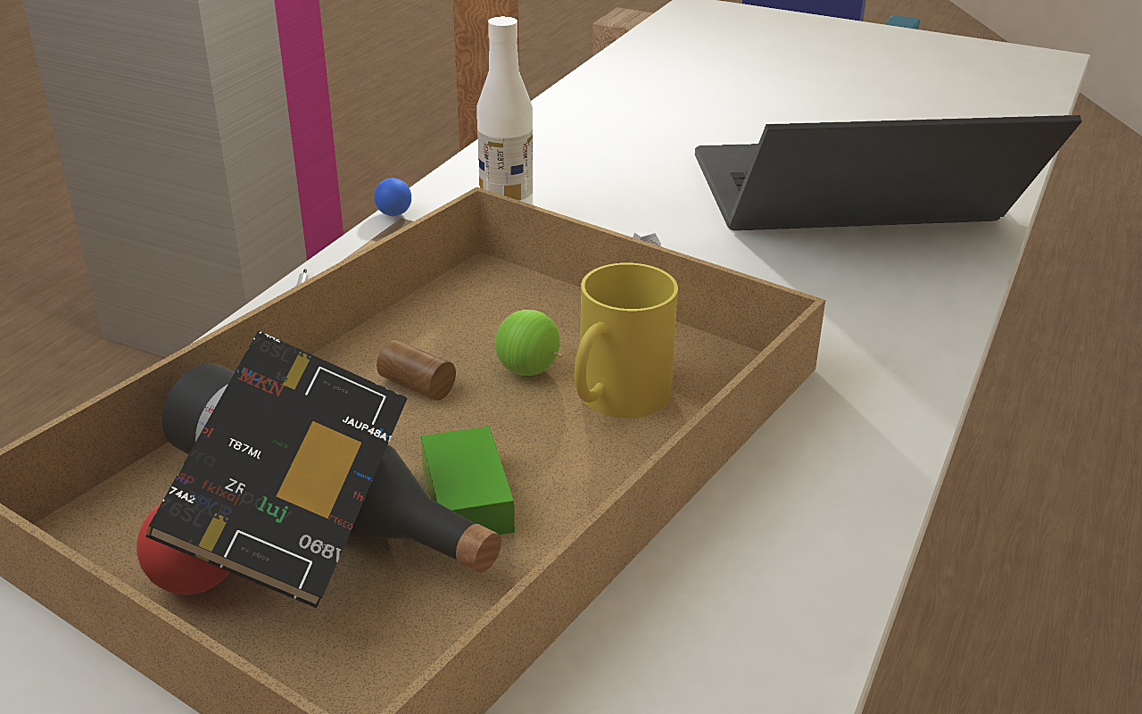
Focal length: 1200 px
<question>Is the bottle at pixel column 505, row 119 more remote from the camera than point column 187, row 644?</question>
<answer>Yes</answer>
<question>what depth is the laptop at pixel column 881, row 170 at</question>
<answer>The laptop at pixel column 881, row 170 sits about 1.25 m away.</answer>
<question>Depth to the book at pixel column 280, row 470, please.</question>
<answer>I'd say 0.82 m.</answer>
<question>Compute the depth of the cylinder at pixel column 416, row 369 in camera coordinates.</question>
<answer>I'd estimate 1.05 m.</answer>
<question>From where this photo was taken, how far away is point column 1081, row 559?</question>
<answer>Close to 2.08 m.</answer>
<question>Point column 757, row 319 is how far from the camera?</question>
<answer>Looks like 1.12 m.</answer>
